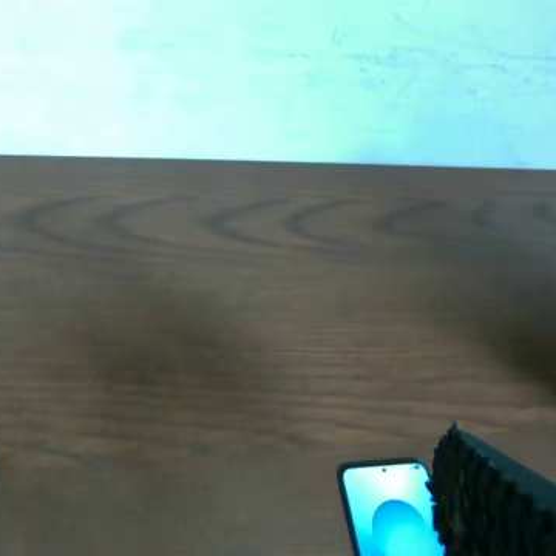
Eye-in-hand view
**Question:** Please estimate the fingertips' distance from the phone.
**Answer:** Approximately 354mm.

